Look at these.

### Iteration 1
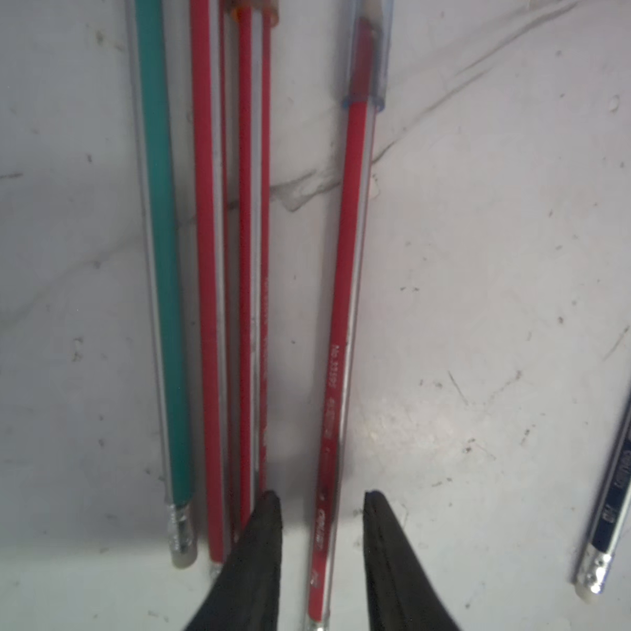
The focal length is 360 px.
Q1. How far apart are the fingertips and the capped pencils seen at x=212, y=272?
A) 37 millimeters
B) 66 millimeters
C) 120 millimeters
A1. B) 66 millimeters


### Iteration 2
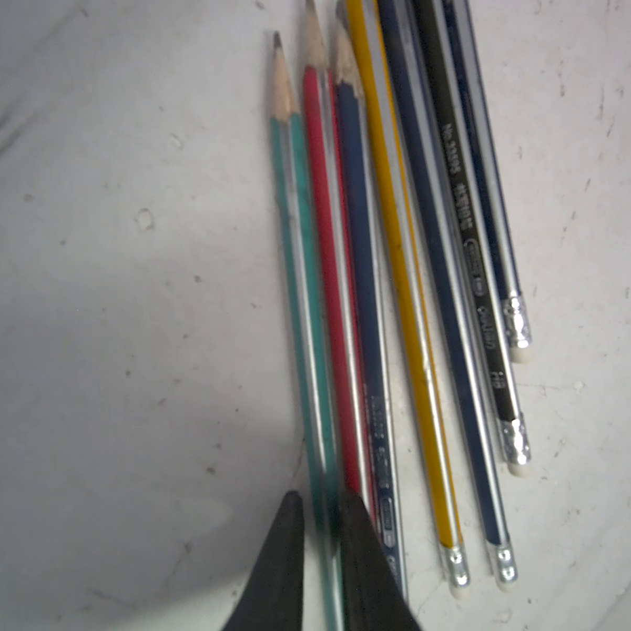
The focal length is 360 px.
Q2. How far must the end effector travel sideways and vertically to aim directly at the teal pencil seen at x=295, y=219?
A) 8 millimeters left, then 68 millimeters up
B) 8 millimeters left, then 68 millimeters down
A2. A) 8 millimeters left, then 68 millimeters up

